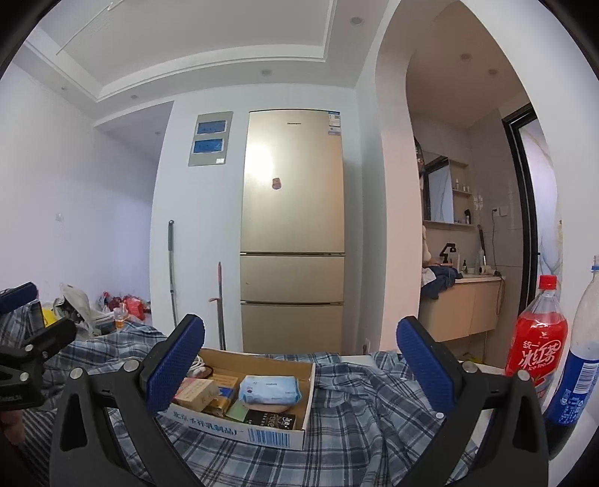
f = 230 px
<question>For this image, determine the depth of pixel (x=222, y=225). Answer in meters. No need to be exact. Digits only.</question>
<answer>1.66</answer>
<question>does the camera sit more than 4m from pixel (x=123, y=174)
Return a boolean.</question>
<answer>False</answer>
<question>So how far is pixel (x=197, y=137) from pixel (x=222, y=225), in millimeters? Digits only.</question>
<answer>830</answer>
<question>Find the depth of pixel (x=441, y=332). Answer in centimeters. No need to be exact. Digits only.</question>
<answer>122</answer>
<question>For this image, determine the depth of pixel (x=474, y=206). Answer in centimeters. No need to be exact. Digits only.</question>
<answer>166</answer>
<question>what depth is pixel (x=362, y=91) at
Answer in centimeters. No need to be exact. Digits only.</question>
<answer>149</answer>
